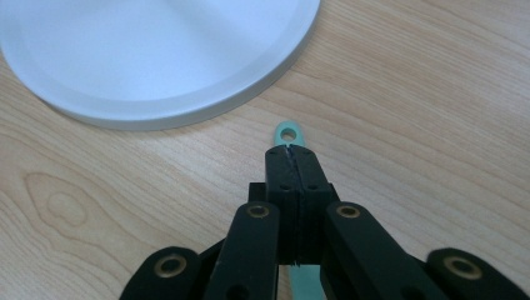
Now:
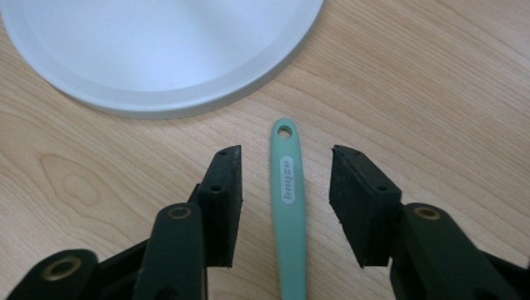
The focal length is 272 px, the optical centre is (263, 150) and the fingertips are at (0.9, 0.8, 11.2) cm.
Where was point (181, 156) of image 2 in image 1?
[178, 168]
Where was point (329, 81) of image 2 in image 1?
[331, 84]
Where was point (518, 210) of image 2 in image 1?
out of view
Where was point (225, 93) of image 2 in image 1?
[223, 98]
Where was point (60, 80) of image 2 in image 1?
[52, 96]
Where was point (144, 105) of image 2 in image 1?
[138, 115]
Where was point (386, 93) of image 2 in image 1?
[392, 91]
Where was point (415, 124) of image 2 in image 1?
[427, 121]
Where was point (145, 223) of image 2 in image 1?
[138, 242]
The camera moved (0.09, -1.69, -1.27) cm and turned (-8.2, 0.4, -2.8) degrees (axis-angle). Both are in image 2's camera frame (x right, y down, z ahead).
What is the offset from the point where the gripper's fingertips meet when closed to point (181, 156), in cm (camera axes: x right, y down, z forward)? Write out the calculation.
In image 1: (178, 168)
Lens distortion: small
Corrected for the turn = (178, 168) rotated by (8.2, -0.4, 2.8) degrees = (176, 125)
Parallax in y = 125 − 156 = -31 px
Pixels from centre = 125 − 150 = -25 px
Depth = (focal length × move down − pixels from centre × move ahead) / parallax = (272 × (-1.69) − (-25) × (-1.27)) / (-31) = (-459.68 − 31.75) / (-31) = -491.43 / (-31) = 15.9 cm
Right of the camera = (x − centre x) × depth / focal length = (181 − 263) × 15.9 / 272 = -4.8 cm
Down from the camera = (y − centre y) × depth / focal length = (156 − 150) × 15.9 / 272 = 0.4 cm
Offset = (right, down, depth) − fingertips = (-4.8, 0.4, 15.9) − (0.9, 0.8, 11.2) = (-5.7, -0.4, 4.7) cm
Between the fingers? no
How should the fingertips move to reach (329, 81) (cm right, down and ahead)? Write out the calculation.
In image 1: (331, 84)
Lens distortion: small
Corrected for the turn = (331, 84) rotated by (8.2, -0.4, 2.8) degrees = (336, 45)
Parallax in y = 45 − 81 = -36 px
Pixels from centre = 45 − 150 = -105 px
Depth = (focal length × move down − pixels from centre × move ahead) / parallax = (272 × (-1.69) − (-105) × (-1.27)) / (-36) = (-459.68 − 133.35) / (-36) = -593.03 / (-36) = 16.5 cm
Right of the camera = (x − centre x) × depth / focal length = (329 − 263) × 16.5 / 272 = 4.0 cm
Down from the camera = (y − centre y) × depth / focal length = (81 − 150) × 16.5 / 272 = -4.2 cm
Offset = (right, down, depth) − fingertips = (4.0, -4.2, 16.5) − (0.9, 0.8, 11.2) = (3.1, -5.0, 5.3) cm
Between the fingers? no
